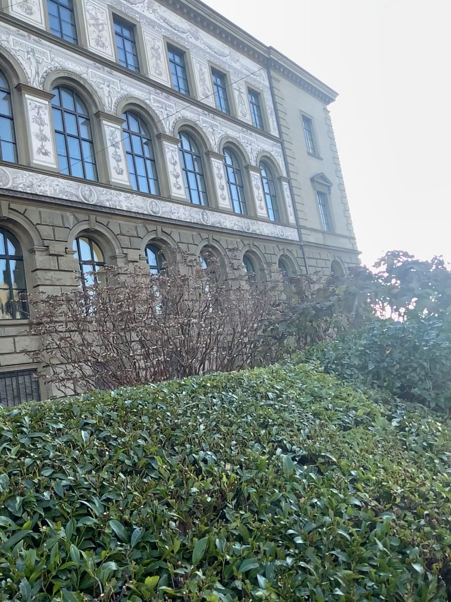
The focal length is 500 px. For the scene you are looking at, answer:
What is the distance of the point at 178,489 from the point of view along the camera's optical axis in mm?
1656

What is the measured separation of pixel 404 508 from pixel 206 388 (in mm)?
1211

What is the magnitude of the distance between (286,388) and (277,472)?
1.06 meters

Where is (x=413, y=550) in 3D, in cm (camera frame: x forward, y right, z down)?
(162, 62, 83)

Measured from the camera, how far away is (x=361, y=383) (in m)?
3.47

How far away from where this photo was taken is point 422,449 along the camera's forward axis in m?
2.54

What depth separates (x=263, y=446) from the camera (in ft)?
6.84

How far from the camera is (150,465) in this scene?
1.76 metres

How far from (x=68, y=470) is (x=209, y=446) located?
23.4 inches

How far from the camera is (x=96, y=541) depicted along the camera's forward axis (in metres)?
1.35

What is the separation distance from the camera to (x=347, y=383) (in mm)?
3398

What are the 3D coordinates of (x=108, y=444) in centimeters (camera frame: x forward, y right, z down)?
(185, -43, 56)

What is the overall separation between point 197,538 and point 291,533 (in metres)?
0.31

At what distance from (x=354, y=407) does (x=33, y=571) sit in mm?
2091

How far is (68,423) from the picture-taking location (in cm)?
195

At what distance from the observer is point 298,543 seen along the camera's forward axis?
1.51 meters

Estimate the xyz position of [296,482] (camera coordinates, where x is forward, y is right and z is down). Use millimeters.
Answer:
(1854, 266, 697)
